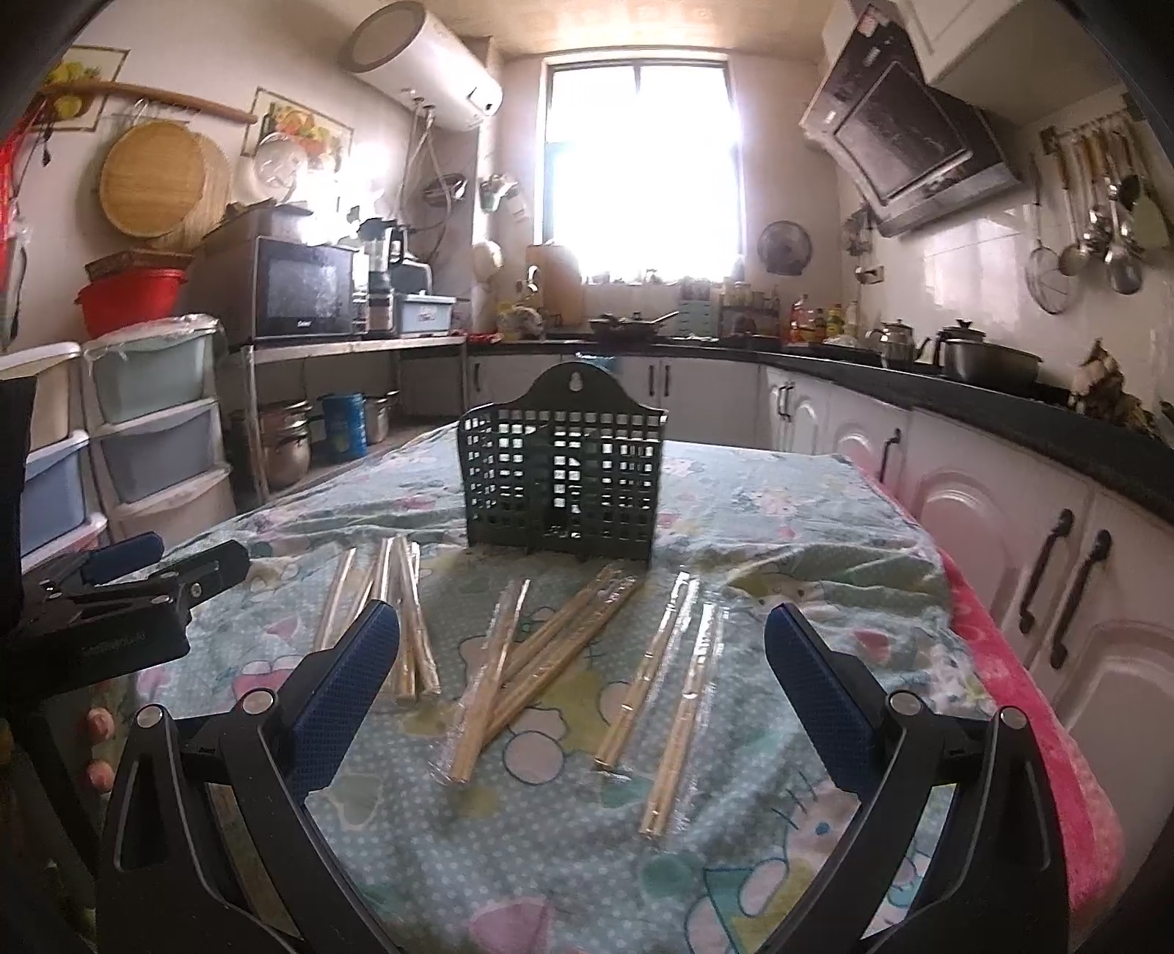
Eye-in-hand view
If someone dragged the microwave near 266,289 to the dark basket near 560,468, would that drag bring the object closer to the camera or farther from it?
closer
Which direction on screen, down or up, brings the dark basket near 560,468 to the microwave near 266,289?
up
In the wrist camera image, does the light blue cartoon cloth near 536,859 need to be moved right or left to be at the microwave near 266,289?
left
